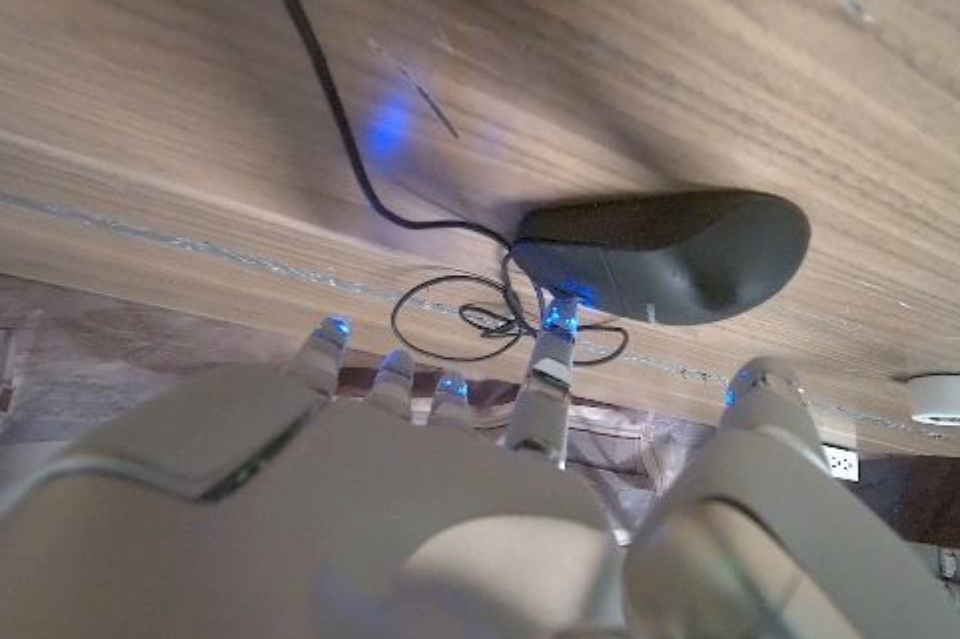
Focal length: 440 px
need width of the mouse
[A] 4 inches [B] 2 inches
Answer: [B] 2 inches
